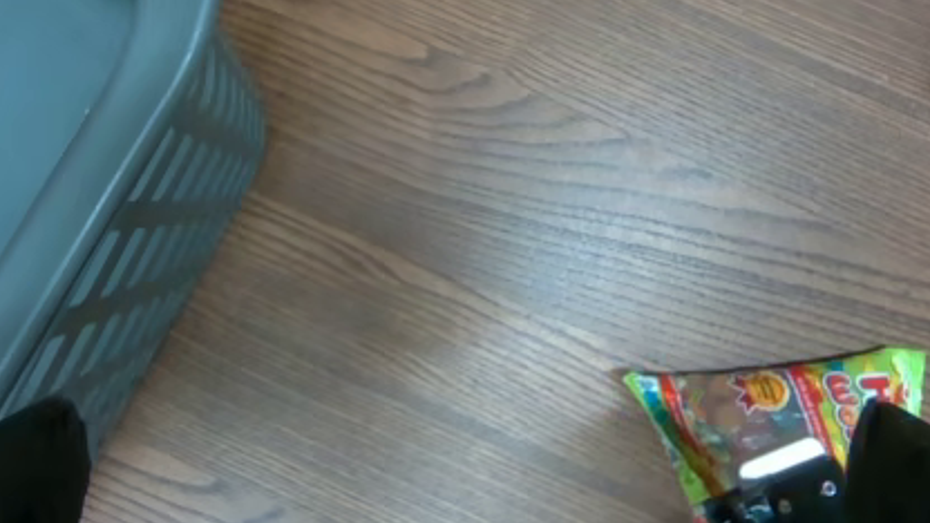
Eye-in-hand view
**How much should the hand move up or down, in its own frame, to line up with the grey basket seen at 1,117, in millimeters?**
For the arm to point straight at the grey basket seen at 1,117, its up/down shift in the gripper frame is 80 millimeters down.

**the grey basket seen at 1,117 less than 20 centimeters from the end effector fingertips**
no

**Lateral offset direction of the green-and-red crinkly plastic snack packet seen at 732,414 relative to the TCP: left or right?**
Confirmed: right.

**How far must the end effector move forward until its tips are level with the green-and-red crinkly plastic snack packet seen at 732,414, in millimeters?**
Close to 253 millimeters.

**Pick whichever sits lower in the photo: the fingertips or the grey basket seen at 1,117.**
The fingertips are lower in the photo.

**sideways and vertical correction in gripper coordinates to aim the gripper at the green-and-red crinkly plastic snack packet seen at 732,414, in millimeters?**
The gripper should go 158 millimeters to the right and 235 millimeters down.

